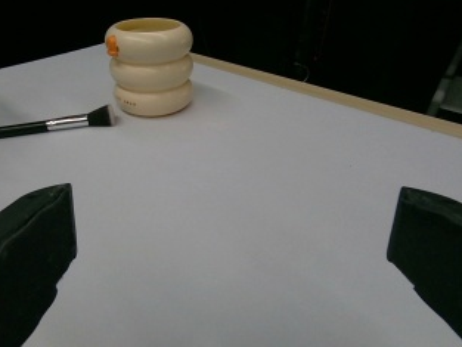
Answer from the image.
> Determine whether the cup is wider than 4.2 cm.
yes
